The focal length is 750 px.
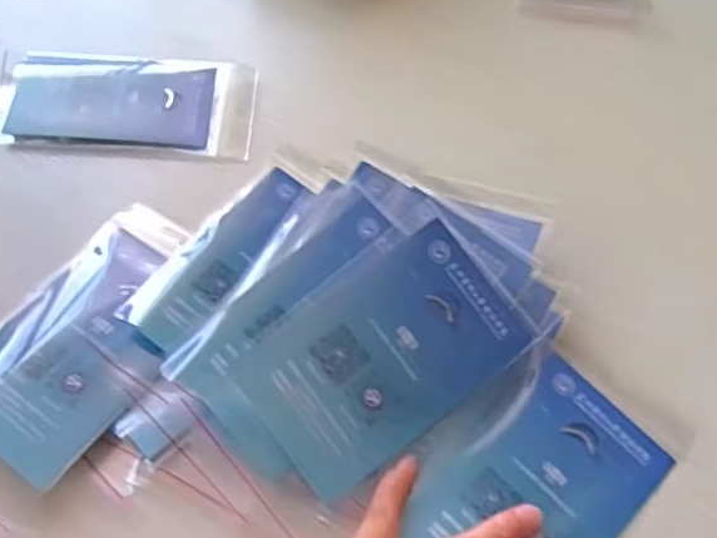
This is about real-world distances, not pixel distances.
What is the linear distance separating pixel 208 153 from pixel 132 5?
21.3cm

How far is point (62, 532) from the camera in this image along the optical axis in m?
0.333

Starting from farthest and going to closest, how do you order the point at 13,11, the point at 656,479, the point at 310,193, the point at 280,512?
1. the point at 13,11
2. the point at 310,193
3. the point at 656,479
4. the point at 280,512

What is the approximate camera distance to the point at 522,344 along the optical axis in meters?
0.384

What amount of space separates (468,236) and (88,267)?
211mm

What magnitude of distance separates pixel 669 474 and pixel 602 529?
0.049 metres

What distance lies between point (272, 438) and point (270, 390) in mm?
22

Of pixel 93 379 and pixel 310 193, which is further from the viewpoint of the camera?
pixel 310 193

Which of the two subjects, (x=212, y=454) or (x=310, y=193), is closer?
(x=212, y=454)

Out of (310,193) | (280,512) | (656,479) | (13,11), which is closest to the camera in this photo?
(280,512)

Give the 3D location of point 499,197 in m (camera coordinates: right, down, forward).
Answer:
(0.083, -0.042, 0.453)

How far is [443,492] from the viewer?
348mm

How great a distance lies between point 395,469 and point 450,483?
1.06 inches

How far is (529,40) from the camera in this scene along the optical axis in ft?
1.994

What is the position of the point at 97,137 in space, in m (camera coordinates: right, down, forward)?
(-0.180, -0.090, 0.508)

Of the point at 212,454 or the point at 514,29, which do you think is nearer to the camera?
the point at 212,454

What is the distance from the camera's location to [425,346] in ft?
1.216

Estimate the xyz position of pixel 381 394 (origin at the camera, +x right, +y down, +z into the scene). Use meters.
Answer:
(0.011, 0.061, 0.359)

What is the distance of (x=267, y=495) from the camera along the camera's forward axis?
34.2 centimetres

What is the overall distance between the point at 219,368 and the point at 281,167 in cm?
14.8

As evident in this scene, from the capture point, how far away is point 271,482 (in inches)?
13.51

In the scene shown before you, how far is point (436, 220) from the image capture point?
397mm

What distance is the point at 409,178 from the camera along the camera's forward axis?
433 millimetres
